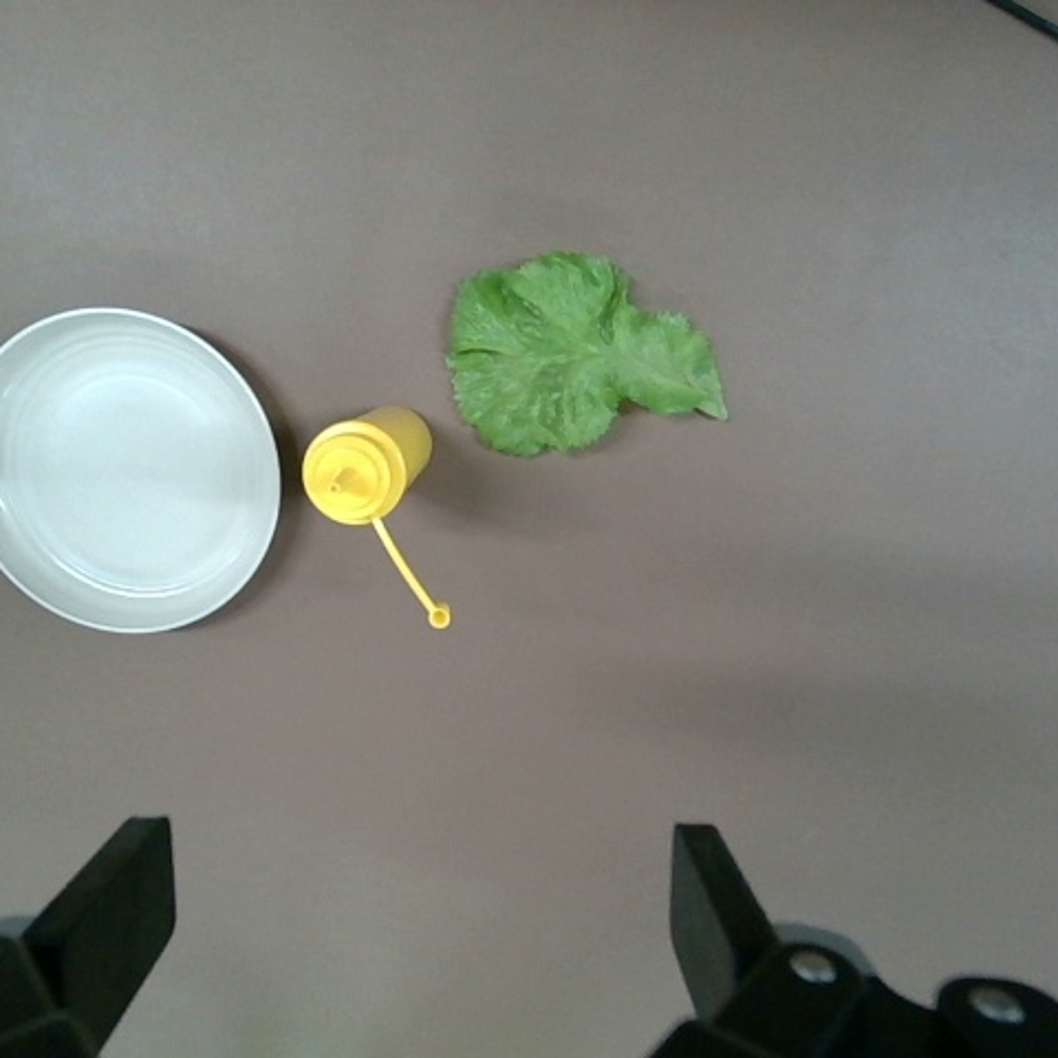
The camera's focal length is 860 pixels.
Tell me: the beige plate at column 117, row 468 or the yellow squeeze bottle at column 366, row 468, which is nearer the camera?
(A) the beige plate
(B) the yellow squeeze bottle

(B)

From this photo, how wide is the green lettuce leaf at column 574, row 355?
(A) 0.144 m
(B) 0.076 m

(A)

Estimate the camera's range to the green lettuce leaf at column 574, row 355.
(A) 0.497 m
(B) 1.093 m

(A)

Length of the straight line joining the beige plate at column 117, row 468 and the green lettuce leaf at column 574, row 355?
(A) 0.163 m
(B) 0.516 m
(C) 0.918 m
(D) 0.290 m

(D)

